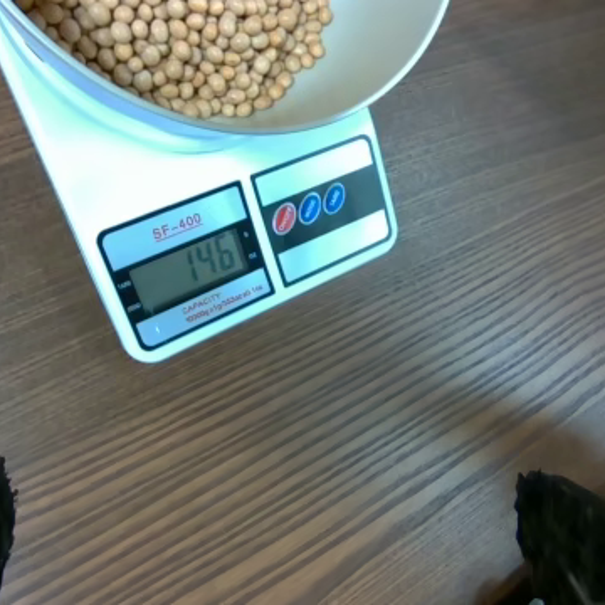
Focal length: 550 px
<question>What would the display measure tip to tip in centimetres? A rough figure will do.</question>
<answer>Best guess, 5 centimeters.</answer>
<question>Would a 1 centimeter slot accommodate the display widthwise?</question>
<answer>no</answer>
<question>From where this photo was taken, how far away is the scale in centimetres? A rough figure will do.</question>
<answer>The camera is 24 centimeters from the scale.</answer>
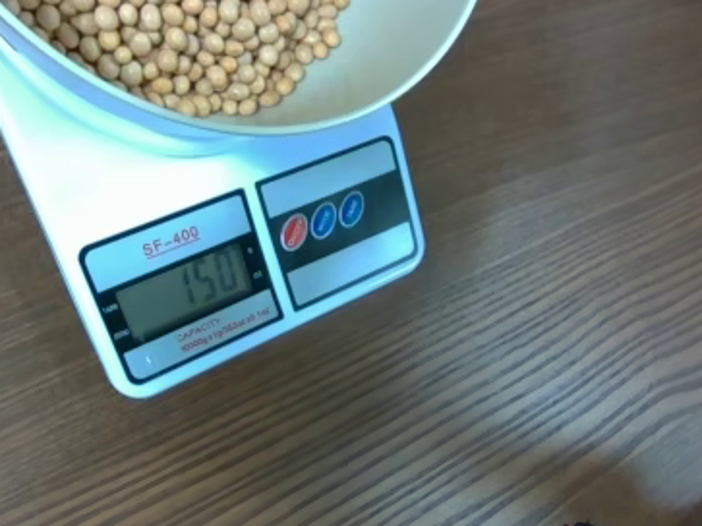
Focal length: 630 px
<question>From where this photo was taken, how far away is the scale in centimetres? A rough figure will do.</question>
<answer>The camera is 24 centimeters from the scale.</answer>
